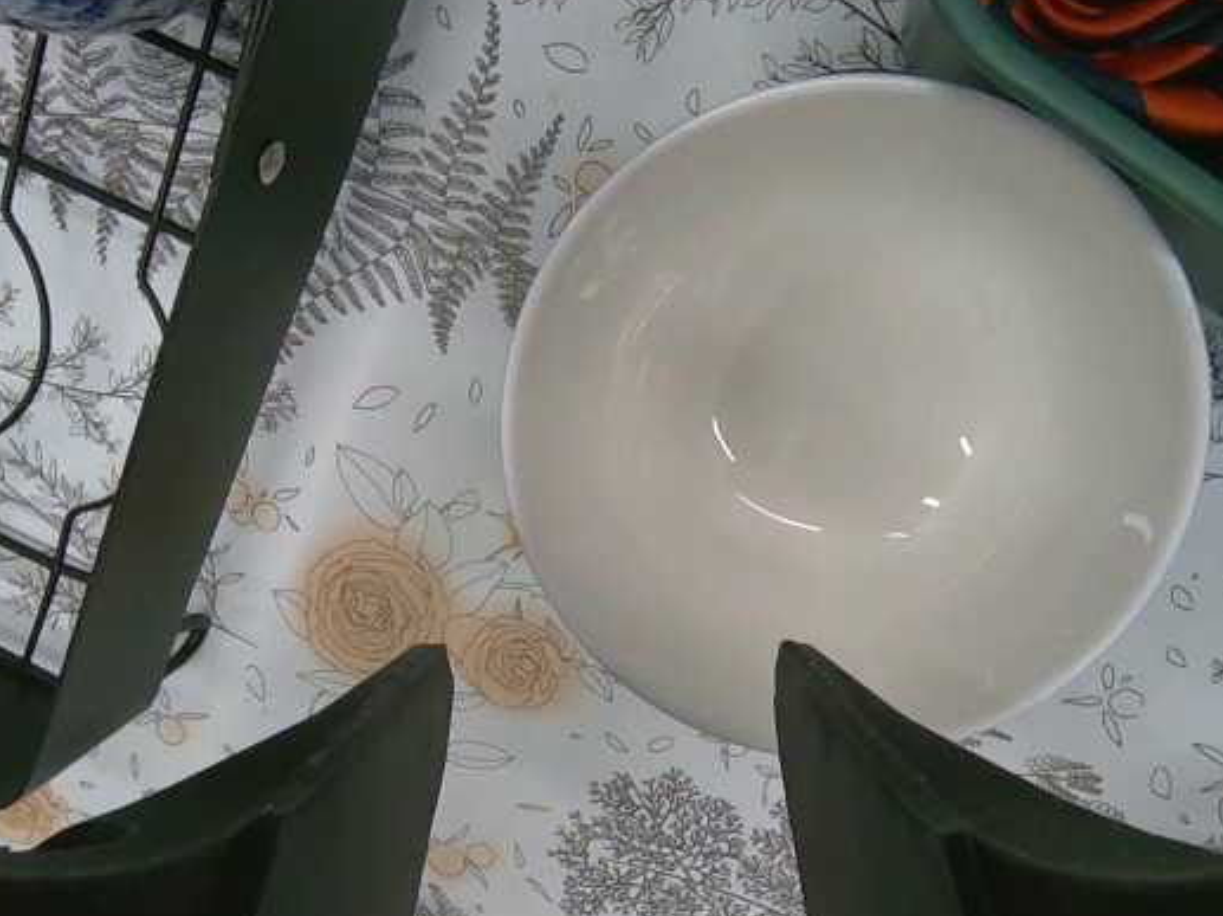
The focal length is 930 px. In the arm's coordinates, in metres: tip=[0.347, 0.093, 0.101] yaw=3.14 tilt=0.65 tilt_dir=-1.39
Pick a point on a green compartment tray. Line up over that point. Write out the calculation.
Green compartment tray: pixel (956, 31)
Where the gripper would land: (632, 609)
Error right in the picture ≈ 0.047 m
Error up in the picture ≈ 0.091 m
Picture right, in the arm's axes = (cos(yaw), sin(yaw)) = (cos(3.14), sin(3.14)) = (-1.000, 0.002)
Picture up, in the arm's axes = (-sin(yaw), cos(yaw)) = (-0.002, -1.000)
Move = error right × picture right + error up × picture up = 0.047 × (-1.000, 0.002) + 0.091 × (-0.002, -1.000) = (-0.047, -0.091) m
New position = tip + move = (0.347, 0.093) + (-0.047, -0.091) = (0.300, 0.002) m
Length of the move = √((-0.047)² + (-0.091)²) = 0.102 m
Lined up to begin with (within 0.02 m)? 0.102 ≥ 0.02, so no
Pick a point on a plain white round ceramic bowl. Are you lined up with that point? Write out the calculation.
Plain white round ceramic bowl: pixel (857, 379)
Where the gripper would land: (632, 609)
Error right in the picture ≈ 0.045 m
Error up in the picture ≈ 0.040 m
Picture right, in the arm's axes = (cos(yaw), sin(yaw)) = (cos(3.14), sin(3.14)) = (-1.000, 0.002)
Picture up, in the arm's axes = (-sin(yaw), cos(yaw)) = (-0.002, -1.000)
Move = error right × picture right + error up × picture up = 0.045 × (-1.000, 0.002) + 0.040 × (-0.002, -1.000) = (-0.045, -0.040) m
New position = tip + move = (0.347, 0.093) + (-0.045, -0.040) = (0.302, 0.053) m
Length of the move = √((-0.045)² + (-0.040)²) = 0.060 m
Lined up (within 0.02 m)? 0.060 ≥ 0.02, so no
